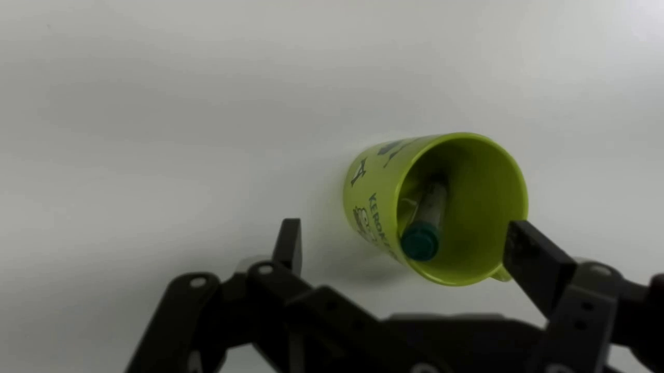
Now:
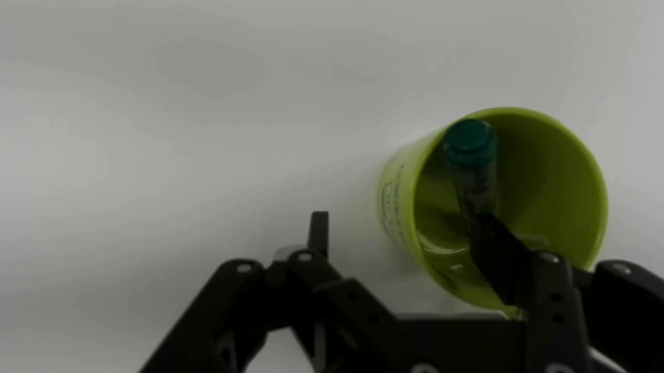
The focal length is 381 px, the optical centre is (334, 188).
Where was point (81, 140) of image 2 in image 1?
[16, 159]
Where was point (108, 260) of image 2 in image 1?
[53, 280]
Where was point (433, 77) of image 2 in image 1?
[367, 104]
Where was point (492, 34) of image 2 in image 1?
[415, 69]
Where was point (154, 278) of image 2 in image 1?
[105, 294]
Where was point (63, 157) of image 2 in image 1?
out of view
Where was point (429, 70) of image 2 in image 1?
[364, 98]
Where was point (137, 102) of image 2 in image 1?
[80, 121]
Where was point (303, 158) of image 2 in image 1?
[253, 175]
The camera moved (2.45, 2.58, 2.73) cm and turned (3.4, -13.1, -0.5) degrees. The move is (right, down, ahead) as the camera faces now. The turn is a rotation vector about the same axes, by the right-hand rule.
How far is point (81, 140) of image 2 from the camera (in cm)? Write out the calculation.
Match in image 1: (16, 159)
Lens distortion: small
Without the rotation = (16, 159) rotated by (-3.4, 13.1, 0.5) degrees = (143, 182)
Shift in x = 143 - 81 = 62 px
Pixels from centre = 143 - 334 = -191 px
Depth = (focal length * move right - pixels from centre * move ahead) / shift = (381 * 2.45 - (-191) * 2.73) / 62 = (933.45 - (-521.43)) / 62 = 1454.88 / 62 = 23.5 cm
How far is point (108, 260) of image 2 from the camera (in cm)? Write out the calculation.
Match in image 1: (53, 280)
Lens distortion: small
Without the rotation = (53, 280) rotated by (-3.4, 13.1, 0.5) degrees = (166, 289)
Shift in x = 166 - 108 = 58 px
Pixels from centre = 166 - 334 = -168 px
Depth = (focal length * move right - pixels from centre * move ahead) / shift = (381 * 2.45 - (-168) * 2.73) / 58 = (933.45 - (-458.64)) / 58 = 1392.09 / 58 = 24.0 cm
